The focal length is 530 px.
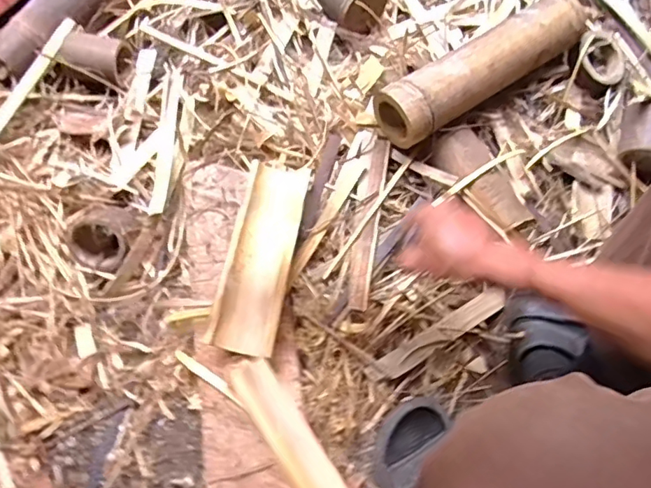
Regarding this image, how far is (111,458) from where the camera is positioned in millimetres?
676

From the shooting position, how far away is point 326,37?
0.79 metres

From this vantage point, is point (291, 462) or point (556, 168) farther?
point (556, 168)

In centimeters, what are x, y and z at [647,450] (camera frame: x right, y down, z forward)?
(9.5, 6.1, 15.0)

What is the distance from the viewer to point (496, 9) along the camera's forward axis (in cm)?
79.8

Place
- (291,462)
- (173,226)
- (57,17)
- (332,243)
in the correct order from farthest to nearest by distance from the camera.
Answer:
1. (57,17)
2. (173,226)
3. (332,243)
4. (291,462)

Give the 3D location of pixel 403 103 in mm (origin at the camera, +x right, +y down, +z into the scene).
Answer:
(95, -169, 635)

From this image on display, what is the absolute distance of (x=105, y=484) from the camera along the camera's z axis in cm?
66.9

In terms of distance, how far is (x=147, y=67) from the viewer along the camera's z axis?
84.7 cm

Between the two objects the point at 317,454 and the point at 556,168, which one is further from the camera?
the point at 556,168

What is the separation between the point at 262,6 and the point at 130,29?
0.22 metres

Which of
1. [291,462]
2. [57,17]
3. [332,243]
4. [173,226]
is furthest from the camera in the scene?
[57,17]

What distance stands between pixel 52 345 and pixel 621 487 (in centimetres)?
71.8

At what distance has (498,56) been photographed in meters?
0.68

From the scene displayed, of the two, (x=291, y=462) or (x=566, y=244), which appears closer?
(x=291, y=462)

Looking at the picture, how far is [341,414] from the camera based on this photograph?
64.4cm

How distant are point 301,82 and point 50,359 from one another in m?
0.48

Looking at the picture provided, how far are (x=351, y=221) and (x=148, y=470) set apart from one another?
38.8 centimetres

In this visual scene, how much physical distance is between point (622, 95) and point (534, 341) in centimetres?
42.4

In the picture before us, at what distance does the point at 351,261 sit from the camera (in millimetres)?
673

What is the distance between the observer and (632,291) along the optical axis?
38.9 cm

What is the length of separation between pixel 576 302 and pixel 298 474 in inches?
10.06

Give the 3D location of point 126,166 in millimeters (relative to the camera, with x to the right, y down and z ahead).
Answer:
(-277, -110, 785)
